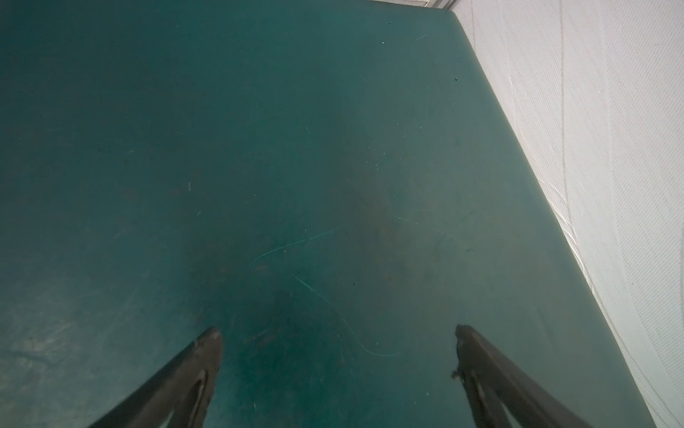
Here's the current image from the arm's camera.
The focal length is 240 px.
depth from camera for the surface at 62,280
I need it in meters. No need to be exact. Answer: 0.12 m.
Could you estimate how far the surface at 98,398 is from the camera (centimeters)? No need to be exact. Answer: 12 cm.
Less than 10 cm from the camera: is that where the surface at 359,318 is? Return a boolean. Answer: False
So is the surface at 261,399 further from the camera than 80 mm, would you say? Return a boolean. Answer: True
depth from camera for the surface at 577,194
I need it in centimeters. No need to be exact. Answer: 37 cm.
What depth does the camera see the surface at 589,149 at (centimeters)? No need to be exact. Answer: 35 cm.
